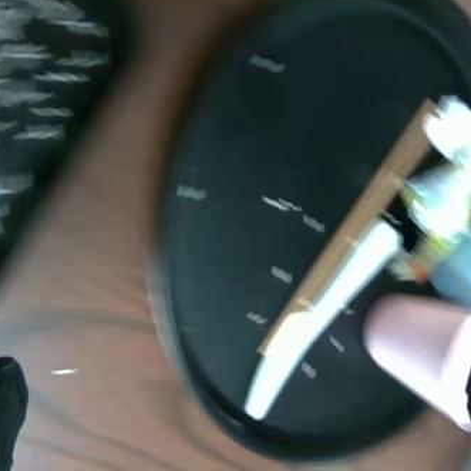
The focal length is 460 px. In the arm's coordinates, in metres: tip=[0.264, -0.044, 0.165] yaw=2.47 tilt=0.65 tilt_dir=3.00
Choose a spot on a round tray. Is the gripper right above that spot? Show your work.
Round tray: pixel (363, 46)
Spot straight below the gripper: (61, 235)
Offset right in the image: about 0.209 m
Offset up in the image: about 0.120 m
Image right, in the arm's axes = (cos(yaw), sin(yaw)) = (cos(2.47), sin(2.47)) = (-0.783, 0.622)
Image up, in the arm's axes = (-sin(yaw), cos(yaw)) = (-0.622, -0.783)
Move = offset right * image right + offset up * image up = 0.209 * (-0.783, 0.622) + 0.120 * (-0.622, -0.783) = (-0.238, 0.036) m
New position = tip + move = (0.264, -0.044) + (-0.238, 0.036) = (0.026, -0.008) m
Length of the move = sqrt((-0.238)^2 + 0.036^2) = 0.241 m
Lined up (within 0.02 m)? 0.241 >= 0.02, so no
